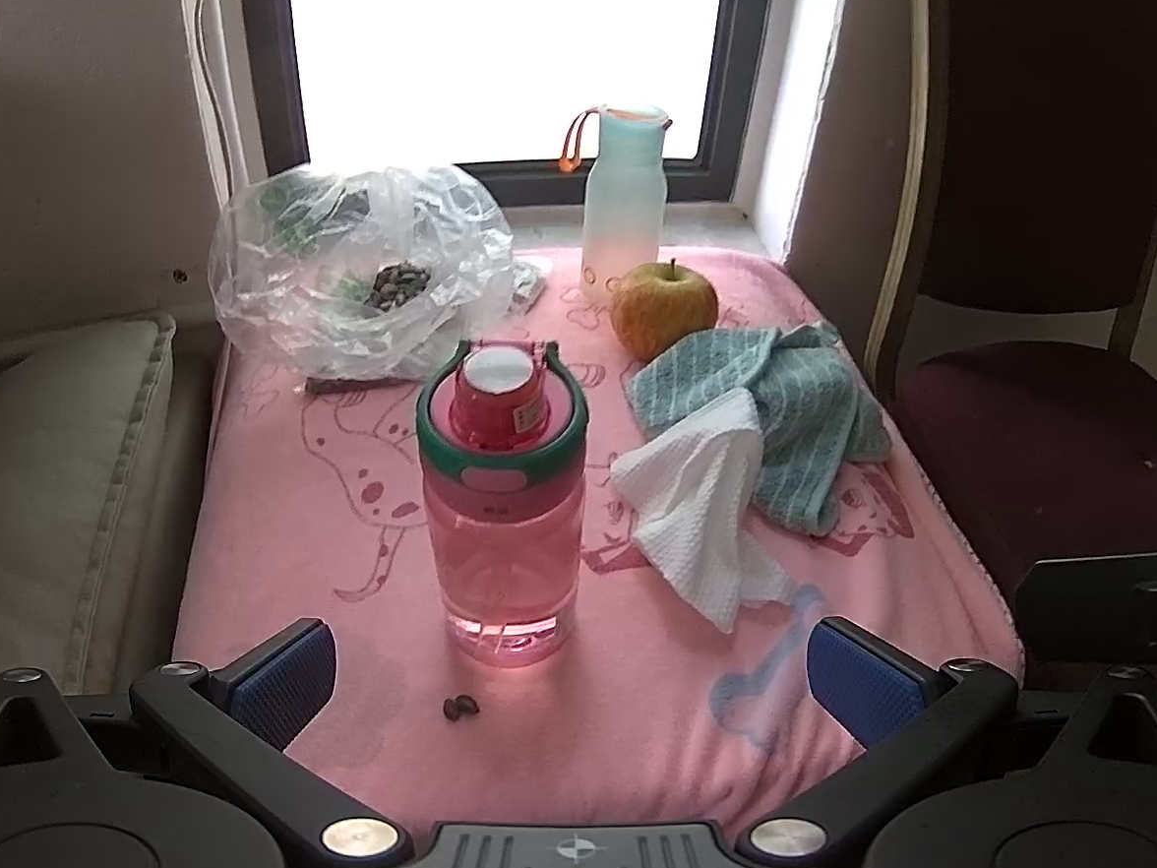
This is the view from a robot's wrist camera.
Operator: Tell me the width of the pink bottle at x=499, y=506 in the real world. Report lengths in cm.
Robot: 6.5cm
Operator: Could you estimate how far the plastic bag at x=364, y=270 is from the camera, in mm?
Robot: 472mm
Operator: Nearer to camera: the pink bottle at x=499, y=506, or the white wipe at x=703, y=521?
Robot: The pink bottle
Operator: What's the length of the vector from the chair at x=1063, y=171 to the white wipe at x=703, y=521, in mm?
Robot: 512mm
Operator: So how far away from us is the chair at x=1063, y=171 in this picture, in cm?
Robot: 54.6cm
